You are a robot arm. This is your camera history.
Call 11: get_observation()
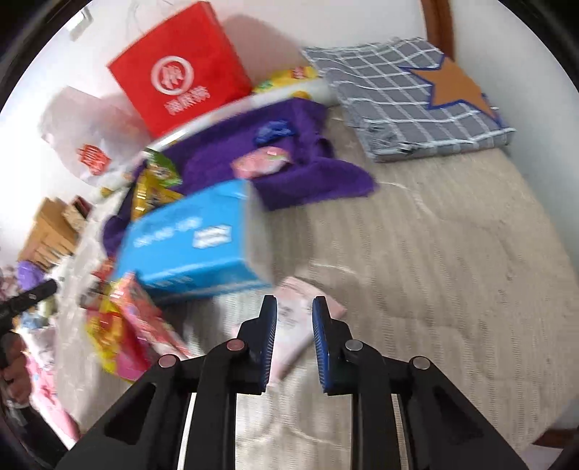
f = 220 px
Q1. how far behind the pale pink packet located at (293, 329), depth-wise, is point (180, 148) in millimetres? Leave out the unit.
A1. 188

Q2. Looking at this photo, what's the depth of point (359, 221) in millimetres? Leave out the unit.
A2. 196

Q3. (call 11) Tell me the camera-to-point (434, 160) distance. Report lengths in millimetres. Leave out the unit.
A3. 212

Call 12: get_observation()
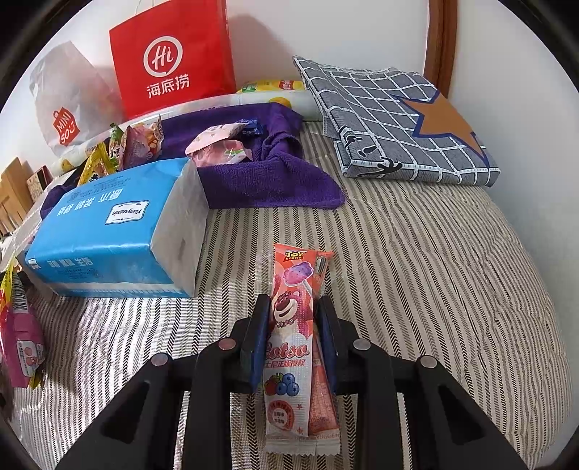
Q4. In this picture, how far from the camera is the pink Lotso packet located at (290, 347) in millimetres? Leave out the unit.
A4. 89

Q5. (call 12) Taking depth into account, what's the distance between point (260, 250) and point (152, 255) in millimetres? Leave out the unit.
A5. 77

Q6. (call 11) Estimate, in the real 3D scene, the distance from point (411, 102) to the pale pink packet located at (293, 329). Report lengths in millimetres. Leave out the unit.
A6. 317

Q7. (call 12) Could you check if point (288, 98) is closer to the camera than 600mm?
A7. yes

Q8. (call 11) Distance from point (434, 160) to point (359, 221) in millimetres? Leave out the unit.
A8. 133

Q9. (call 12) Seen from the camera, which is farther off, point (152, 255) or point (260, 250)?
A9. point (260, 250)

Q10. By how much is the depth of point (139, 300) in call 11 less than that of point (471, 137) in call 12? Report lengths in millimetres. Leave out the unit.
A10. 86

